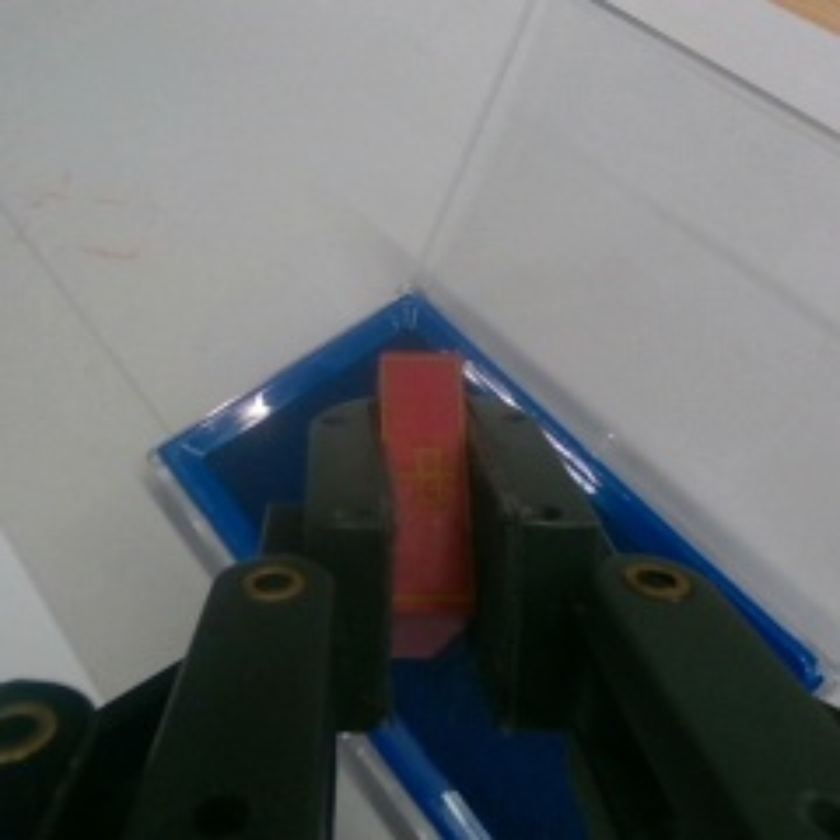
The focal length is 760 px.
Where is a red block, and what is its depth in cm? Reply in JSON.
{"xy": [421, 481], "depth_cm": 9.4}
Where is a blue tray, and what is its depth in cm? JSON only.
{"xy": [218, 460], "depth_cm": 18.5}
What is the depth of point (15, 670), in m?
0.174
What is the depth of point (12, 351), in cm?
22.4
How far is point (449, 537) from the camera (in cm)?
9.1
